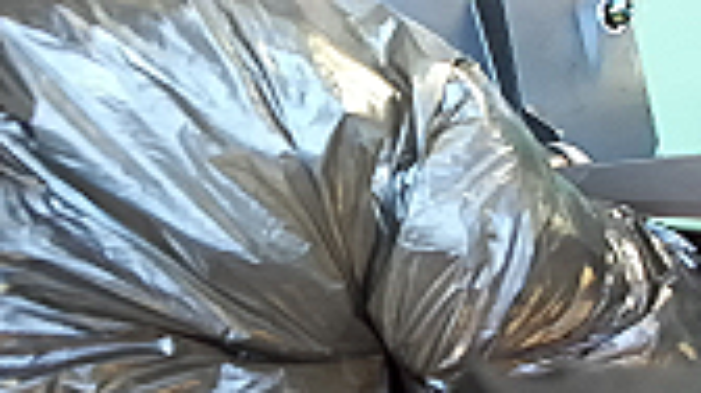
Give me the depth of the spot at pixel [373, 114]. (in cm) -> 12.4 centimetres.
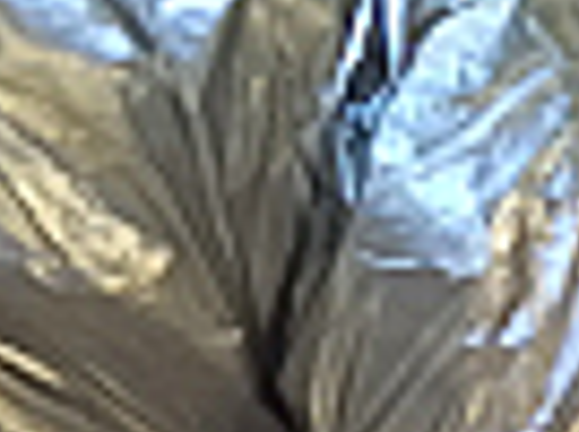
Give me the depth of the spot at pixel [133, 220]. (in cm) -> 12.5 centimetres.
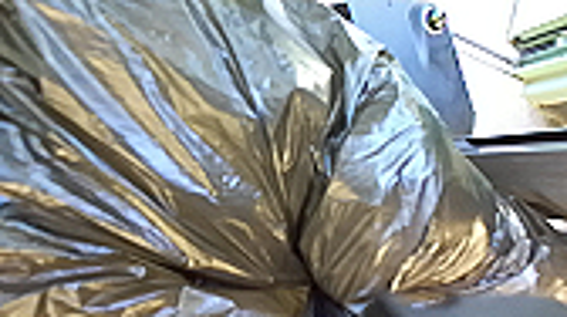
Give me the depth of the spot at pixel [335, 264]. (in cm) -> 12.2 centimetres.
